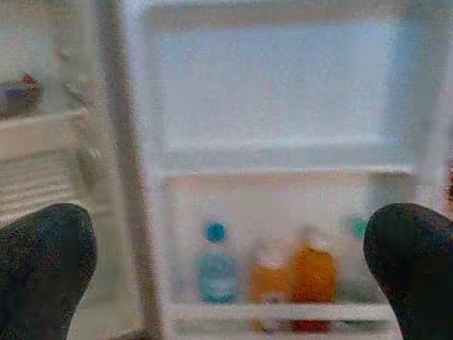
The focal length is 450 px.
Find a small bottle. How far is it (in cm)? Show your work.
Pixel: (217, 269)
Edge pixels: (218, 222), (218, 303)
Apparent size = 303 − 222 = 81 px
Real size ≈ 12.2 cm
Distance = focal length × real size ÷ apparent size = 450 × 12.2 ÷ 81 = 67.8 cm
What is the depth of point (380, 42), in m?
0.50
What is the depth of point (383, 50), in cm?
50.3
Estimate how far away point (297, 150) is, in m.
0.56
